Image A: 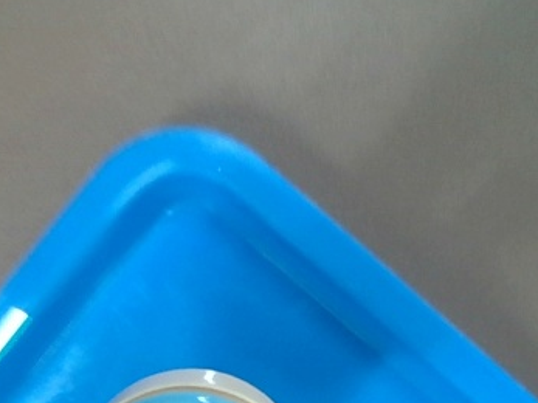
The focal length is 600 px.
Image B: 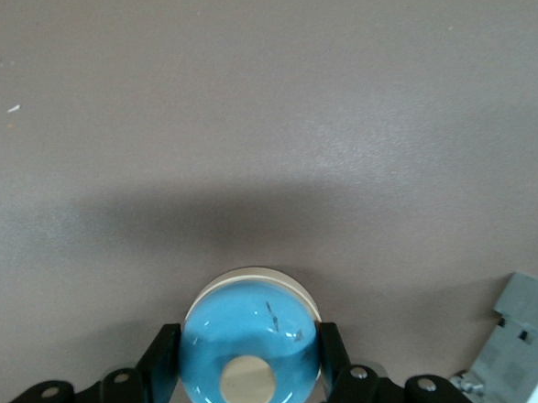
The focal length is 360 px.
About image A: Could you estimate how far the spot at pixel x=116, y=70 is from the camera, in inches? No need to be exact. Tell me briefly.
The depth of the spot at pixel x=116, y=70 is 9 inches.

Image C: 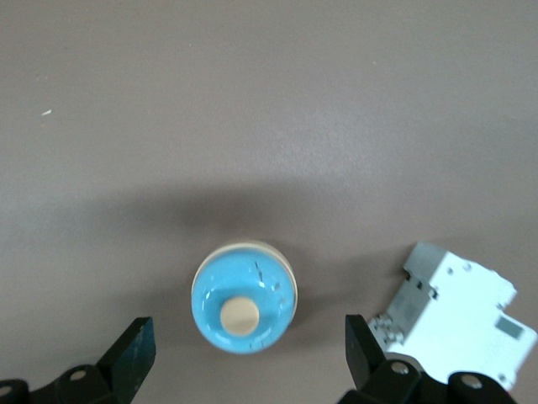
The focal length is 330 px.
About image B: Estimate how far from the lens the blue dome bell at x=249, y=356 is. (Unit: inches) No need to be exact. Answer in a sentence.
The blue dome bell at x=249, y=356 appears at a camera distance of 5 inches.

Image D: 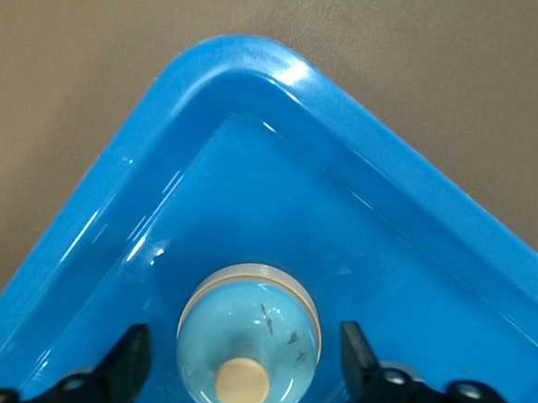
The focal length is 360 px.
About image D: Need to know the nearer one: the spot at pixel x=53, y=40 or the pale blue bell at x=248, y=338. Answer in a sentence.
Checking the spot at pixel x=53, y=40 against the pale blue bell at x=248, y=338, the one with less depth is the pale blue bell at x=248, y=338.

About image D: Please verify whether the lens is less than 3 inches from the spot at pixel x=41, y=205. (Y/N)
N

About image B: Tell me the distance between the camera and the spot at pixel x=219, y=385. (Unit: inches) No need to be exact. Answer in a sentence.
Along the camera's viewing axis, the spot at pixel x=219, y=385 is 5 inches out.

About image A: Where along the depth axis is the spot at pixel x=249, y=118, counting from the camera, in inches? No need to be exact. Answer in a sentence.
The z-distance from the camera to the spot at pixel x=249, y=118 is 9 inches.

